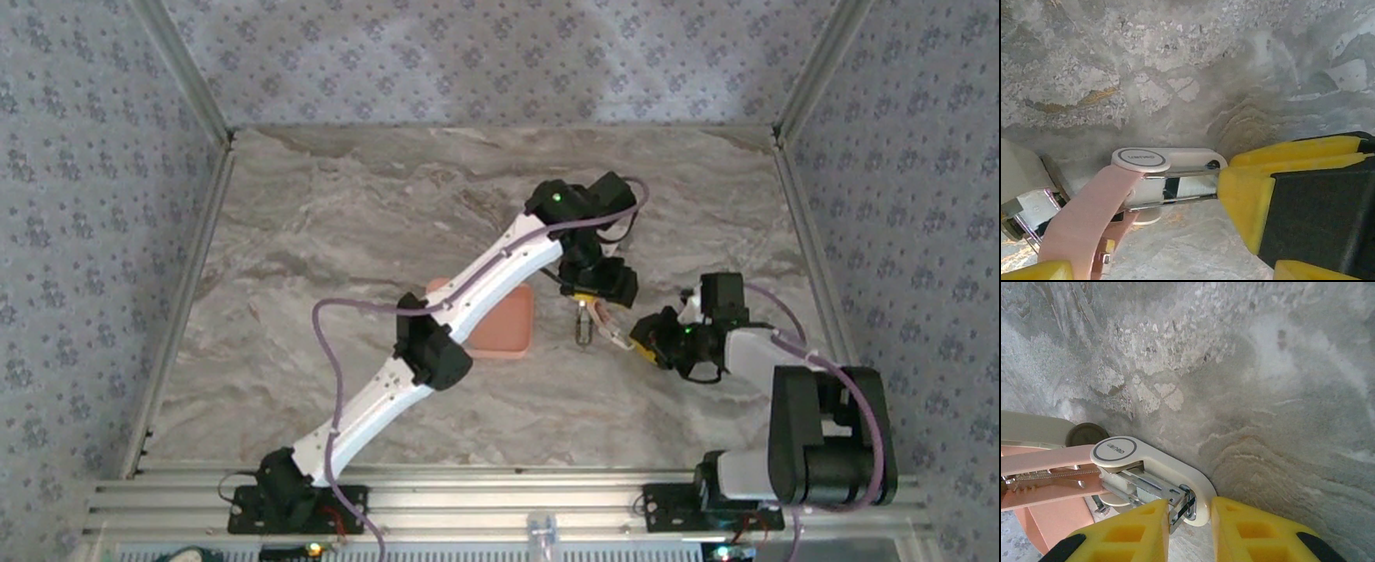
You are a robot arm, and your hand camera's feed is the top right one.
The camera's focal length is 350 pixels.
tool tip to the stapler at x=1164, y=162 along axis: 0.066 m.
